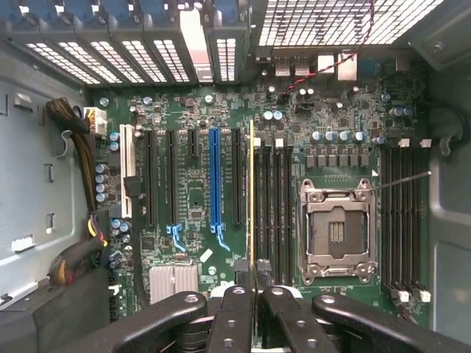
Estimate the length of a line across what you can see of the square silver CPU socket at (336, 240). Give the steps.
True span ≈ 8.3 cm
Endpoints: (335, 189), (337, 276)
Apparent span = √((337 − 335)² + (276 − 189)²) = 87 px
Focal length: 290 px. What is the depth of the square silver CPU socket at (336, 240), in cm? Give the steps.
Distance from the camera = focal length × true span ÷ apparent span = 290 × 8.3 ÷ 87 = 27.7 cm
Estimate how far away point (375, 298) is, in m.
0.283
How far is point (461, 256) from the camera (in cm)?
24.6
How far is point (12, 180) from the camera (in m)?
0.183
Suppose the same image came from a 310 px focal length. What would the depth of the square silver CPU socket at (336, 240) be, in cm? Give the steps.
Distance from the camera = focal length × true span ÷ apparent span = 310 × 8.3 ÷ 87 = 29.6 cm
